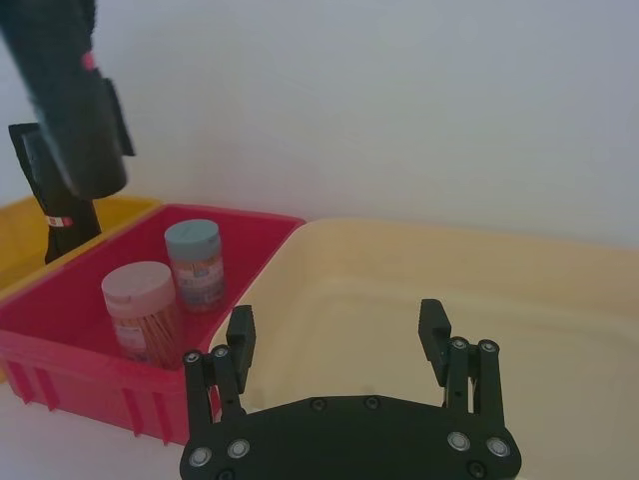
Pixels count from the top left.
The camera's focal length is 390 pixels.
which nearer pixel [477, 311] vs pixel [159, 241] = Pixel [477, 311]
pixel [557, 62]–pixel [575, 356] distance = 9.7 inches
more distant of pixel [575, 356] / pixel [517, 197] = Pixel [517, 197]
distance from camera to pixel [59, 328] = 13.1 inches
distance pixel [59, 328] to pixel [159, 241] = 5.5 inches
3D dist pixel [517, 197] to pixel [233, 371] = 13.4 inches
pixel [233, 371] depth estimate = 5.6 inches
